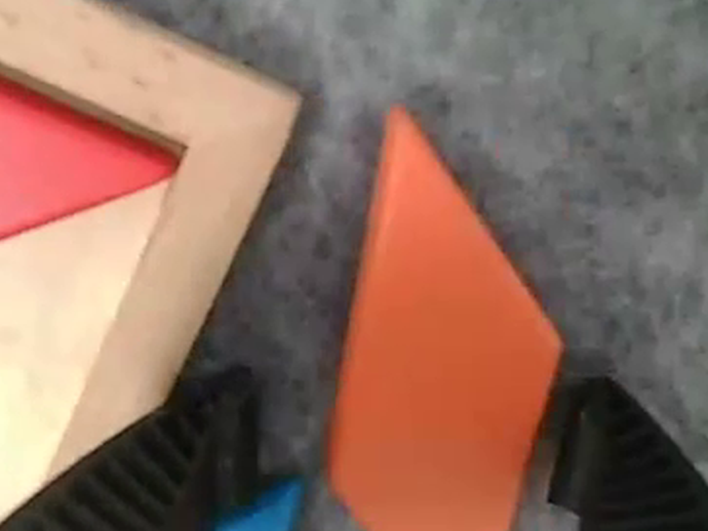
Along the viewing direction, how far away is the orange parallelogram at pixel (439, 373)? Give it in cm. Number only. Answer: 10.9
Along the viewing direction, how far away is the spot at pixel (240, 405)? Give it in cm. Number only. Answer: 11.0
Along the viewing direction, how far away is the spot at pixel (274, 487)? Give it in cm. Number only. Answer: 12.0
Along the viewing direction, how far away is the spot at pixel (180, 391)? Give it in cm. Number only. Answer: 11.3
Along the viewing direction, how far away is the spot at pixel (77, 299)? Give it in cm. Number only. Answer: 11.1
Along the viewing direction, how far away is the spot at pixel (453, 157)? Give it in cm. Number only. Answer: 10.8
